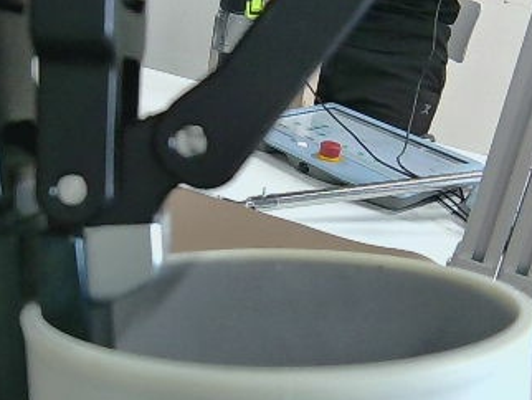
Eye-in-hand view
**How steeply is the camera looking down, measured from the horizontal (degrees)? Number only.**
23

